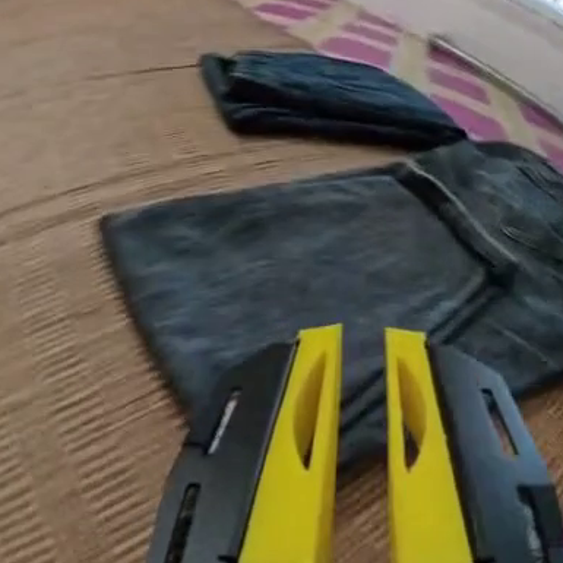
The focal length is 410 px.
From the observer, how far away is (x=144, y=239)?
39.8 centimetres

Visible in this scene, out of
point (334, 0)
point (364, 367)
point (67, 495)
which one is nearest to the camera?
point (67, 495)

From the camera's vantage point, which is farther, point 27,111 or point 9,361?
point 27,111

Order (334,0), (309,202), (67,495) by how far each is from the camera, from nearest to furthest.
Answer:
(67,495), (309,202), (334,0)

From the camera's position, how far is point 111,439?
0.886 ft

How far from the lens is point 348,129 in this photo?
0.676 metres

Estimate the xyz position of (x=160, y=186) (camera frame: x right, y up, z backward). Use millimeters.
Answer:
(-145, 112, -481)

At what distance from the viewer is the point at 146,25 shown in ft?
3.210

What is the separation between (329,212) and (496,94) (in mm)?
1176

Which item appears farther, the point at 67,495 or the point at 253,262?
the point at 253,262

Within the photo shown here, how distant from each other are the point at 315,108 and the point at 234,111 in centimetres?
13.8

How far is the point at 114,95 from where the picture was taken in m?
0.644

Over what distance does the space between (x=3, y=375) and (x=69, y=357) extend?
57 mm

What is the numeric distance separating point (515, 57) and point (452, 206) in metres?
1.286

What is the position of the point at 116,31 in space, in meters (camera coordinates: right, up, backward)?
(-0.438, 0.627, -0.918)

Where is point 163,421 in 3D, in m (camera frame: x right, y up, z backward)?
(-0.089, -0.099, -0.286)

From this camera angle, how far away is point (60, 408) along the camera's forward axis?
0.279 metres

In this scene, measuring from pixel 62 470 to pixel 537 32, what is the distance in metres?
1.841

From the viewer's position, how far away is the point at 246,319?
1.174 ft

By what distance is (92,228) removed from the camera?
41.5 centimetres

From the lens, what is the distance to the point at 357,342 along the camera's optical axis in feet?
1.164

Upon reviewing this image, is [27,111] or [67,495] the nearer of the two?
[67,495]

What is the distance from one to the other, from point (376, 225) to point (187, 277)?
24.0 cm
